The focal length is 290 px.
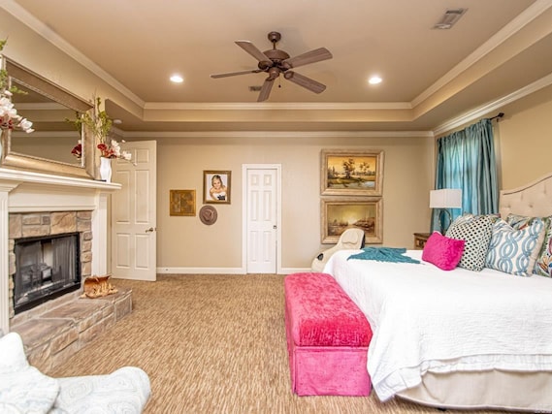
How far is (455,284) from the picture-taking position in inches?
77.3

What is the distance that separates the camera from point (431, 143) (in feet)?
17.3

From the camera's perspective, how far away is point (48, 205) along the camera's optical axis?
102 inches

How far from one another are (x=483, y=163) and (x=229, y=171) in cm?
378

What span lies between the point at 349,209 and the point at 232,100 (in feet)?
8.91

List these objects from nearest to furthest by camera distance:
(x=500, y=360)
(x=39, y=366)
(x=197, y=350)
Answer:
(x=500, y=360) < (x=39, y=366) < (x=197, y=350)

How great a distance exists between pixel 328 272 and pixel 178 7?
2.85m

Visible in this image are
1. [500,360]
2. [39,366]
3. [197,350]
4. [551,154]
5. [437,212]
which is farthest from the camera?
[437,212]

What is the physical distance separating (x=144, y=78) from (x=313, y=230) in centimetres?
349

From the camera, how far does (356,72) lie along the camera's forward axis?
3478 mm

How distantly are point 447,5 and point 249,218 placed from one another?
3.89 meters

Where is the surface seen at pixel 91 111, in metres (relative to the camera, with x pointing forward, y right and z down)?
(3.23, -2.06, -1.07)

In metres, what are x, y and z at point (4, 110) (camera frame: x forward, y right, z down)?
(2.02, -1.91, -0.68)

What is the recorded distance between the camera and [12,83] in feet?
7.57

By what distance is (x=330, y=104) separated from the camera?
4.49m

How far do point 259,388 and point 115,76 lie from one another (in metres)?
3.73

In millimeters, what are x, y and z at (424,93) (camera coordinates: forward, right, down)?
(4092, 2057, -1576)

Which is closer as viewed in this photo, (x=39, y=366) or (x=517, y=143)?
(x=39, y=366)

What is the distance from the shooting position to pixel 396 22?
2562 millimetres

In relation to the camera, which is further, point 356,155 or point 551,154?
point 356,155

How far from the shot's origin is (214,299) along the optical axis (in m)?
3.87

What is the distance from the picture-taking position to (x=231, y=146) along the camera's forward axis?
5.22 m

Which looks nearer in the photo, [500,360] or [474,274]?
[500,360]
